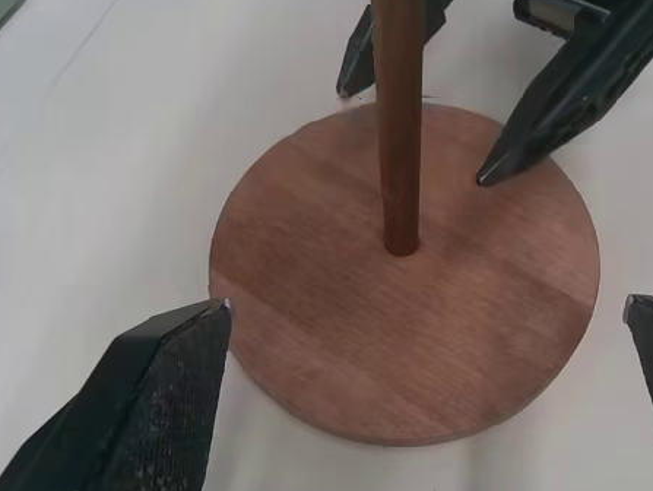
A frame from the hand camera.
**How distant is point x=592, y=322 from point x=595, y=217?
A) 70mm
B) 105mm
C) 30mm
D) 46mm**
D

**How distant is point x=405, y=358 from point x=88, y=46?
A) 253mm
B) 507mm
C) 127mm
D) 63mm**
A

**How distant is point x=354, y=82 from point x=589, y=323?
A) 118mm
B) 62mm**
A

